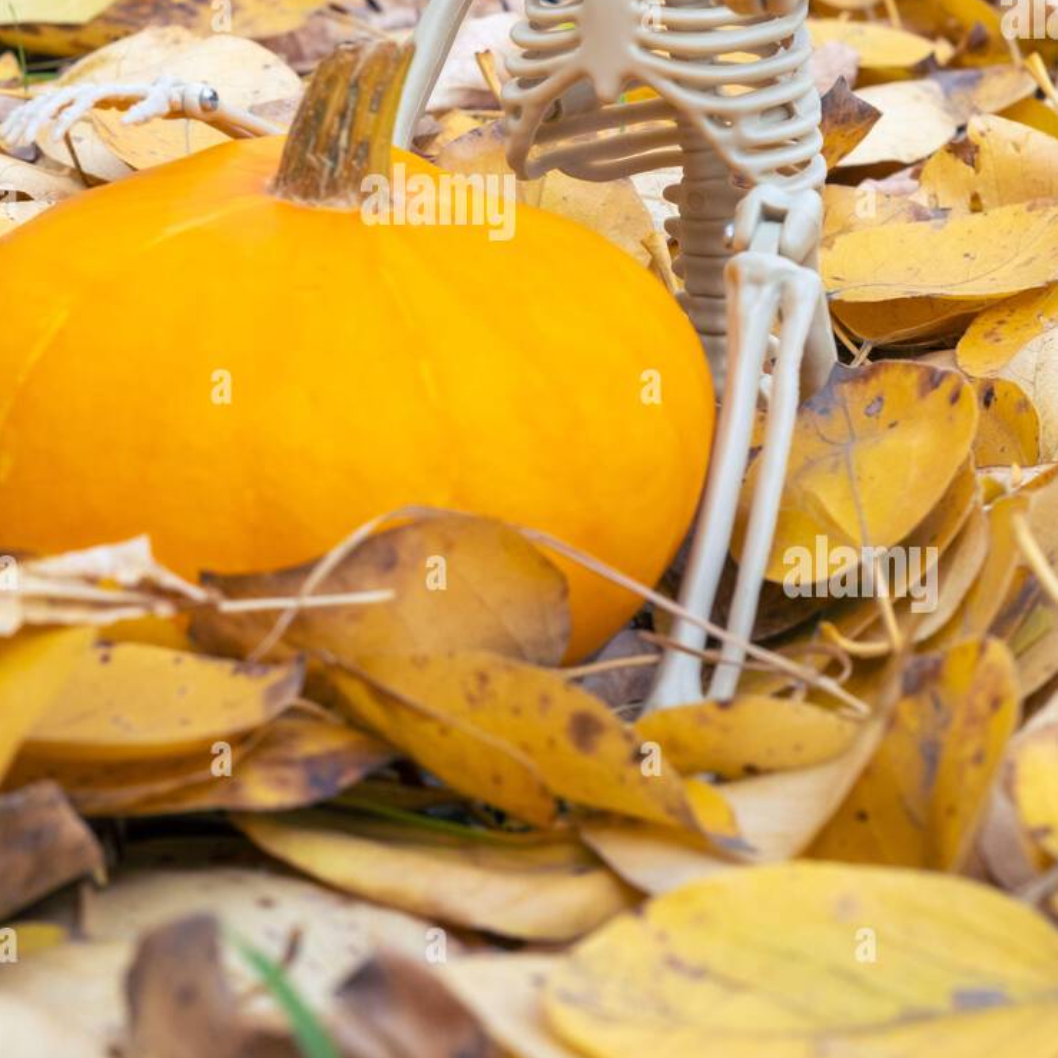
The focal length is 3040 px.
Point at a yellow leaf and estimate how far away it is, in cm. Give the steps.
Location: (518, 739)
Edges: (328, 667), (730, 819)
Size in pixels = sqrt((730 - 328)^2 + (819 - 667)^2) = 430 px
Actual size: about 7.3 cm
Distance from the camera = focal length * actual size / size in pixels = 3040 * 7.3 / 430 = 51.6 cm
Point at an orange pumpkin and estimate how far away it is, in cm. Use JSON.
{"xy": [298, 370], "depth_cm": 54.3}
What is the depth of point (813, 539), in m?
0.585
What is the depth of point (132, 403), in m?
0.543
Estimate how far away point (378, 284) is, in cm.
55.7
